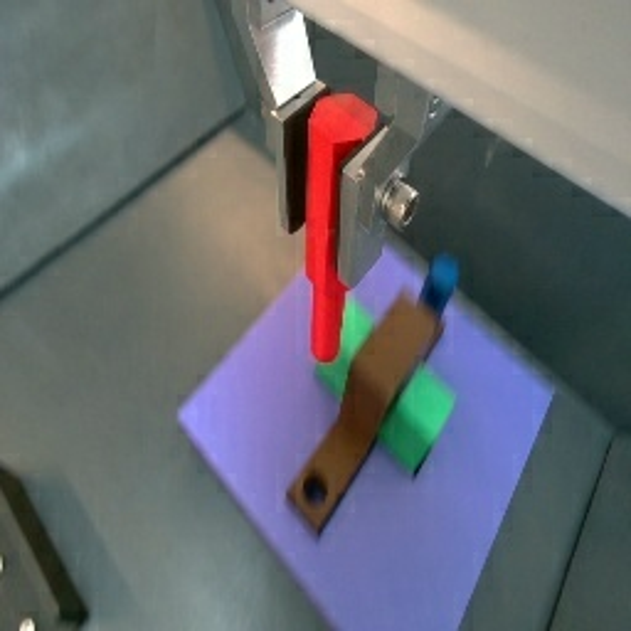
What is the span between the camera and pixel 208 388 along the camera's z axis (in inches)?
12.59

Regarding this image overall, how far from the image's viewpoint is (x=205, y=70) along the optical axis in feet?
1.70

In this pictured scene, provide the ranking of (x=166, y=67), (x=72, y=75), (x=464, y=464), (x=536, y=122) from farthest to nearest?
(x=166, y=67)
(x=72, y=75)
(x=464, y=464)
(x=536, y=122)

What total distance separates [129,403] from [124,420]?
0.043 ft

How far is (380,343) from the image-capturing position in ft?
0.84

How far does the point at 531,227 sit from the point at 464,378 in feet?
0.43

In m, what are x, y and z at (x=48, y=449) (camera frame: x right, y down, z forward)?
(-0.235, 0.091, 0.344)

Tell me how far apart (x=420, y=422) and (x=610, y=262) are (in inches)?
8.48

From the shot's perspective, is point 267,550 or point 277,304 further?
point 277,304

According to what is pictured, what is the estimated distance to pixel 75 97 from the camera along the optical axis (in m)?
0.43

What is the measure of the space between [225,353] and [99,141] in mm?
250

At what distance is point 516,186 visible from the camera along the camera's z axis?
0.36 m

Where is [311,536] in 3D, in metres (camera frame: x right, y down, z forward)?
(0.002, 0.120, 0.278)

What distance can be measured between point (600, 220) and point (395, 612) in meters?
0.29

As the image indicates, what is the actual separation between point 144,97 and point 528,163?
1.432 ft

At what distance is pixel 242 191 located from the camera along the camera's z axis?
1.605 feet

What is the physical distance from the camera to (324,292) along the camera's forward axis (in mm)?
162

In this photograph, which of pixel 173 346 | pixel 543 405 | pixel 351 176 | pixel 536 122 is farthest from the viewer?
pixel 173 346

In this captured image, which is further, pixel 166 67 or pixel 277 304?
pixel 166 67

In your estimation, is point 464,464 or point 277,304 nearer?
point 464,464

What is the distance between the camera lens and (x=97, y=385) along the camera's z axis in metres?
0.37

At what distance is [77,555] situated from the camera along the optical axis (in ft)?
1.02

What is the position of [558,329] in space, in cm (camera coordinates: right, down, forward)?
(25.0, 1.1, 38.2)
